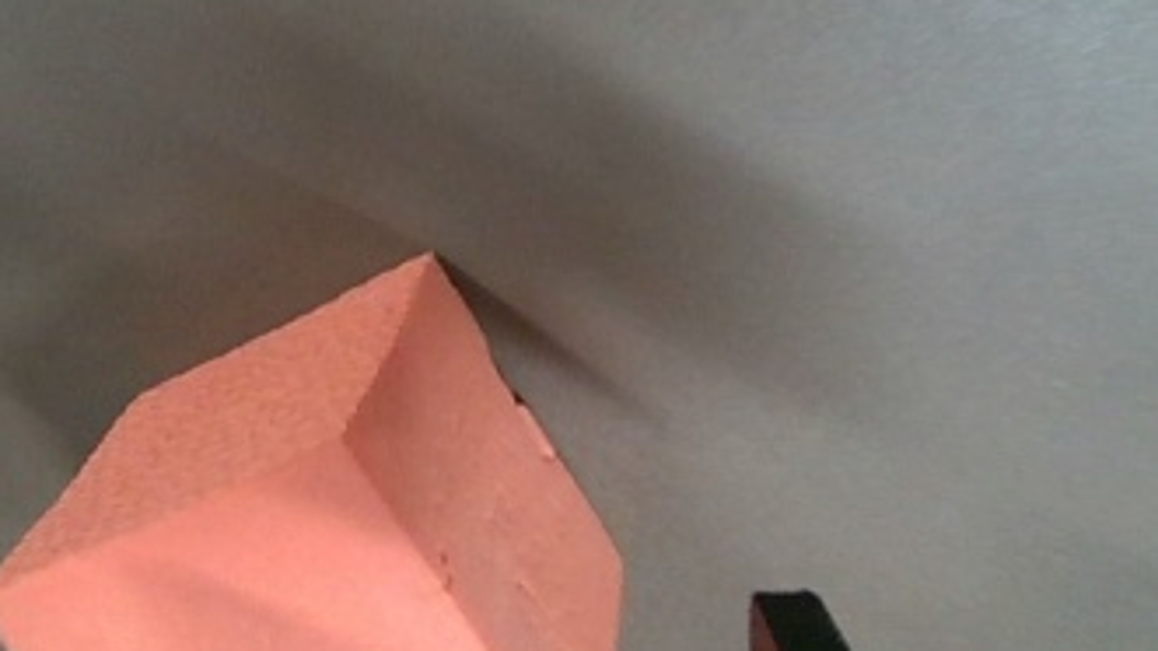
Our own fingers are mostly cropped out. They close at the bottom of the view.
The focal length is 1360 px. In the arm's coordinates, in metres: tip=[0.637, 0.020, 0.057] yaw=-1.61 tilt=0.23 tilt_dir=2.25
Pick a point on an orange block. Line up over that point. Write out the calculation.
Orange block: at (316, 600)
Going straight down, the gripper lands at: (357, 634)
Error right in the picture ~ -0.004 m
Error up in the picture ~ 0.005 m
Picture right, in the arm's axes = (cos(yaw), sin(yaw)) = (cos(-1.61), sin(-1.61)) = (-0.039, -0.999)
Picture up, in the arm's axes = (-sin(yaw), cos(yaw)) = (0.999, -0.039)
Move = error right * picture right + error up * picture up = -0.004 * (-0.039, -0.999) + 0.005 * (0.999, -0.039) = (0.005, 0.004) m
Target = tip + move = (0.637, 0.020) + (0.005, 0.004) = (0.642, 0.024) m
Length of the move = sqrt(0.005**2 + 0.004**2) = 0.006 m
Already lined up (within 0.02 m)? 0.006 < 0.02, so yes
